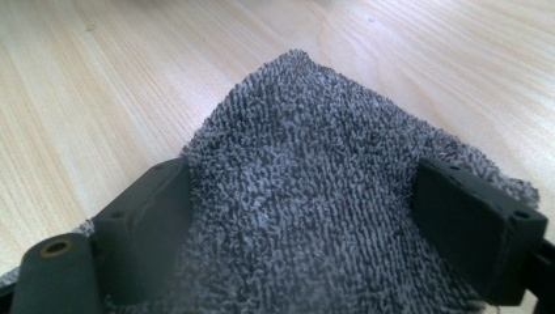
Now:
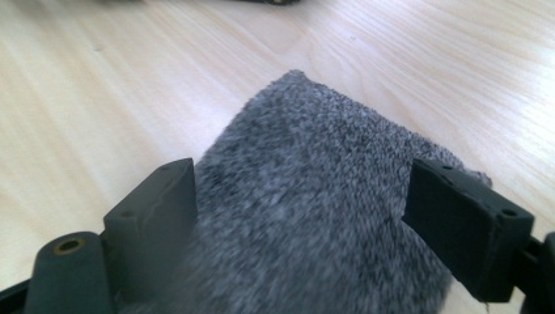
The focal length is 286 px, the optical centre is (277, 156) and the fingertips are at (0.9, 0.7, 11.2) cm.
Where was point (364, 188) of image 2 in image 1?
[372, 195]
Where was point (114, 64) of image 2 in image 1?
[104, 46]
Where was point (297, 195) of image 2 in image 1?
[286, 199]
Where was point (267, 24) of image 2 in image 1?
[274, 4]
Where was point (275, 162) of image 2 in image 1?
[262, 161]
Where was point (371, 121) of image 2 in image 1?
[384, 113]
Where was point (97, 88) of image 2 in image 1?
[83, 70]
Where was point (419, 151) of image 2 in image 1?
[443, 152]
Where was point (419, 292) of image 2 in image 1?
out of view
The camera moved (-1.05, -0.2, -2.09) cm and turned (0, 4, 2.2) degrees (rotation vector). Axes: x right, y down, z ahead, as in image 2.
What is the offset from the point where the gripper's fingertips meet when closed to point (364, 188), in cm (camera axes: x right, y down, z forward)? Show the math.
Match in image 1: (372, 195)
Lens distortion: small
Without the rotation = (372, 195) rotated by (0, -4, -2.2) degrees = (352, 191)
Disparity in x = 352 - 364 = -12 px
Pixels from centre = 352 - 277 = 75 px
Depth = (focal length * move right - pixels from centre * move ahead) / disparity = (286 * (-1.05) - 75 * (-2.09)) / (-12) = (-300.3 - (-156.75)) / (-12) = -143.55 / (-12) = 12.0 cm
Right of the camera = (x - centre x) * depth / focal length = (364 - 277) * 12.0 / 286 = 3.7 cm
Down from the camera = (y - centre y) * depth / focal length = (188 - 156) * 12.0 / 286 = 1.3 cm
Offset = (right, down, depth) - fingertips = (3.7, 1.3, 12.0) - (0.9, 0.7, 11.2) = (2.8, 0.6, 0.8) cm
Is that point where the fingertips would close? maybe
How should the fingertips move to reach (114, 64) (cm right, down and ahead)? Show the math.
Match in image 1: (104, 46)
Lens distortion: small
Without the rotation = (104, 46) rotated by (0, -4, -2.2) degrees = (71, 48)
Disparity in x = 71 - 114 = -43 px
Pixels from centre = 71 - 277 = -206 px
Depth = (focal length * move right - pixels from centre * move ahead) / disparity = (286 * (-1.05) - (-206) * (-2.09)) / (-43) = (-300.3 - 430.54) / (-43) = -730.84 / (-43) = 17.0 cm
Right of the camera = (x - centre x) * depth / focal length = (114 - 277) * 17.0 / 286 = -9.7 cm
Down from the camera = (y - centre y) * depth / focal length = (64 - 156) * 17.0 / 286 = -5.5 cm
Offset = (right, down, depth) - fingertips = (-9.7, -5.5, 17.0) - (0.9, 0.7, 11.2) = (-10.6, -6.2, 5.8) cm
Is that point where the fingertips would close? no
